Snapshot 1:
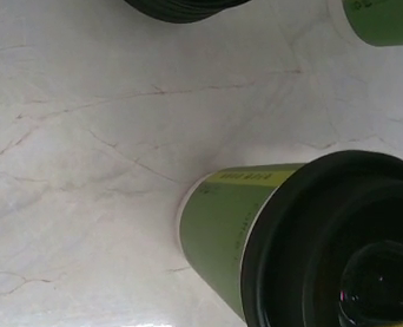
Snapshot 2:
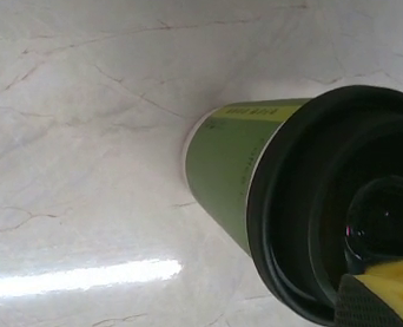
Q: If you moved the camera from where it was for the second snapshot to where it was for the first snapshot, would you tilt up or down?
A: Up.
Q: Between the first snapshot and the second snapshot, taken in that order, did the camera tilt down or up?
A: Down.
